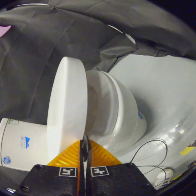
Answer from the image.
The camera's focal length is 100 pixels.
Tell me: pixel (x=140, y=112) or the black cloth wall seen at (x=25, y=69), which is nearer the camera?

Pixel (x=140, y=112), I think.

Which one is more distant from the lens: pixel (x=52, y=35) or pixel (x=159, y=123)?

The farther one is pixel (x=52, y=35).

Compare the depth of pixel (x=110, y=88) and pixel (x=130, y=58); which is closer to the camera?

Should be pixel (x=110, y=88).

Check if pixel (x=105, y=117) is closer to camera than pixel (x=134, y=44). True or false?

True

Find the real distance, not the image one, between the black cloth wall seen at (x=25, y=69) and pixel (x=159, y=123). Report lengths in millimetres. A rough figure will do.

About 1110 millimeters apart.

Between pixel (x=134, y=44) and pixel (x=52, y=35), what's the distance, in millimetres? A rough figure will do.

approx 759 millimeters

